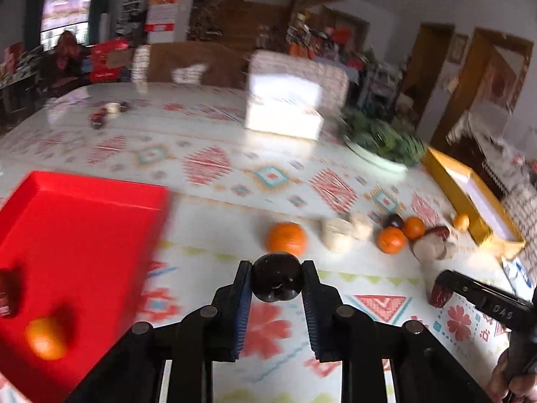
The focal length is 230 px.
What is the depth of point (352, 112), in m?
0.476
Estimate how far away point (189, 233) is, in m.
0.219
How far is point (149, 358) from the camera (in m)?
0.053
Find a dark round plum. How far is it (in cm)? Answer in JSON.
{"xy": [276, 281], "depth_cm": 10.7}
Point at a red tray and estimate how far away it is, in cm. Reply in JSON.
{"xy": [103, 194], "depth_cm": 20.7}
